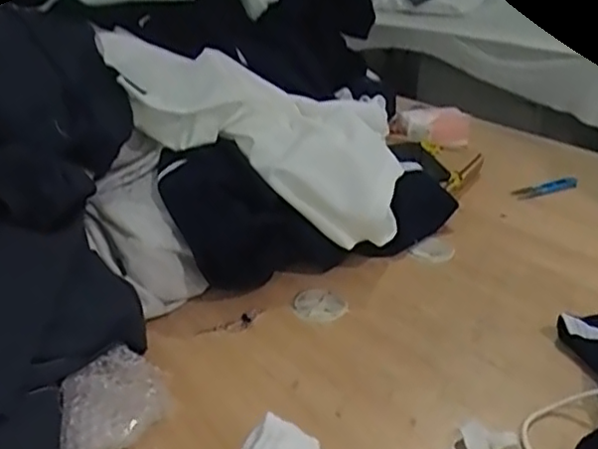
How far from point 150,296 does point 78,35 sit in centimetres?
33.0

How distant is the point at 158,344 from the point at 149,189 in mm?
196

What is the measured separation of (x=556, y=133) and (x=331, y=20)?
1.32 metres

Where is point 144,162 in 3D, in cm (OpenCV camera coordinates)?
(-19.7, -7.9, 81.4)

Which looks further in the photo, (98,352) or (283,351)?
(283,351)

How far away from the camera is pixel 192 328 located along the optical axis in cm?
72.1

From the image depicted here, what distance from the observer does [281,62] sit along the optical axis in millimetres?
1000

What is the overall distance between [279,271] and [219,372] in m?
0.19

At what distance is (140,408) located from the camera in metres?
0.57

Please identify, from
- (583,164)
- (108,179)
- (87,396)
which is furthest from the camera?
(583,164)

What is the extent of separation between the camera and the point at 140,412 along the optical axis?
57.0cm

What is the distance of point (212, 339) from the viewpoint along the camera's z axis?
2.303 ft

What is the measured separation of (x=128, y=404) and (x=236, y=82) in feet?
1.36

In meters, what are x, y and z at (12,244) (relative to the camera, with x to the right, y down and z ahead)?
(-0.307, 0.022, 0.684)

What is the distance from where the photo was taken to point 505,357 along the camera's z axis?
67.5 centimetres

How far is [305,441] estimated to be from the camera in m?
0.48

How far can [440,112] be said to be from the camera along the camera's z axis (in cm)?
118.2

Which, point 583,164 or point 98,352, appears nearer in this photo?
point 98,352

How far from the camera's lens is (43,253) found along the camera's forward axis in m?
0.72

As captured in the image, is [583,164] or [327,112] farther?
[583,164]

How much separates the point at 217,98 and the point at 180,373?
348mm

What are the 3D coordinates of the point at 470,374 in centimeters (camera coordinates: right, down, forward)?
(17.6, 15.4, 65.5)

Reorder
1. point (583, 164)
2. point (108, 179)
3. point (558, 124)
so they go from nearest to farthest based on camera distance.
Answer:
1. point (108, 179)
2. point (583, 164)
3. point (558, 124)
